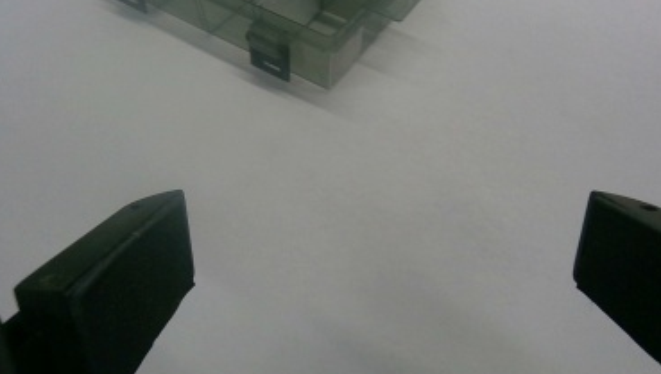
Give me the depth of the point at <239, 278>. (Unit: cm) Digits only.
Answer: 17.9
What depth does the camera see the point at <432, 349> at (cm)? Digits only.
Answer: 16.4
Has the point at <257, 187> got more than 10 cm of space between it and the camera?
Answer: yes
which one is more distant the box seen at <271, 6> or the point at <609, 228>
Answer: box seen at <271, 6>
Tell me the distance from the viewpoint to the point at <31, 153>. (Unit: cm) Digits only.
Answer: 21.3
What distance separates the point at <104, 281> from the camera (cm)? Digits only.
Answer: 6.2
